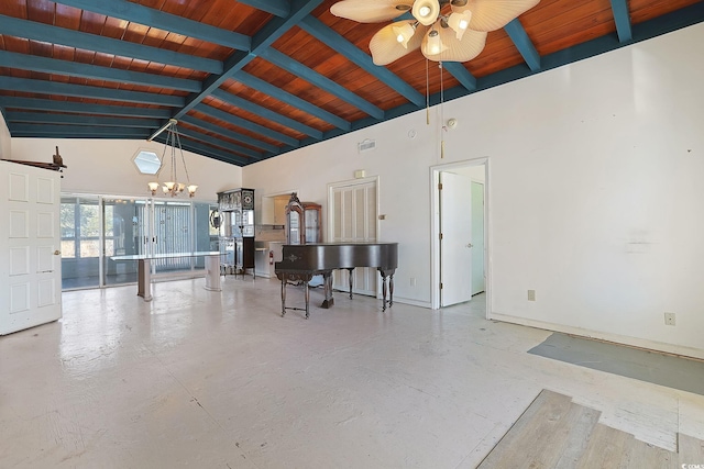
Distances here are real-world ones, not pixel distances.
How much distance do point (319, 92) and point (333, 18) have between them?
1.68 m

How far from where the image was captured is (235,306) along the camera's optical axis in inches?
193

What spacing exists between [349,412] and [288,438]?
42 cm

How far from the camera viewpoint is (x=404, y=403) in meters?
2.14

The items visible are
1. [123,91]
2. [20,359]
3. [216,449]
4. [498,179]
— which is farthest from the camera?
[123,91]

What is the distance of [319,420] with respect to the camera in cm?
196

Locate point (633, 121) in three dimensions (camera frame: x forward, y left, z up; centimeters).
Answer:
(307, -272, 110)

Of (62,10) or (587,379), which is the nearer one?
(587,379)

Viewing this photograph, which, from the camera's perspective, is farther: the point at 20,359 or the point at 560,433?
the point at 20,359

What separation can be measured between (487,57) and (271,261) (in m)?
6.10

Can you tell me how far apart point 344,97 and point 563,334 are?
4070mm

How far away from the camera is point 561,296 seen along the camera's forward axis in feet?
11.5

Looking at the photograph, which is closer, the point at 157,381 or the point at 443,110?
the point at 157,381

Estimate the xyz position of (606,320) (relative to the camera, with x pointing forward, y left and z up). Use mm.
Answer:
(3234, -2597, -875)

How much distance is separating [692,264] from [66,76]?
24.6ft

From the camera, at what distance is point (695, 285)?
2.80 m

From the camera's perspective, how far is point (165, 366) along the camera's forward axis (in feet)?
8.99

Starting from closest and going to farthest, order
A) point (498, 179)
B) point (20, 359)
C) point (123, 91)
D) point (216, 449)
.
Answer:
point (216, 449) < point (20, 359) < point (498, 179) < point (123, 91)

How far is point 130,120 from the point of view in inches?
244

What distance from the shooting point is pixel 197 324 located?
3953 mm

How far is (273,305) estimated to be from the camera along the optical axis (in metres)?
4.97

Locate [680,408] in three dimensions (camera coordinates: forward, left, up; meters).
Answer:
(2.07, -2.14, -1.13)

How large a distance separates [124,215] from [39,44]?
4.38m
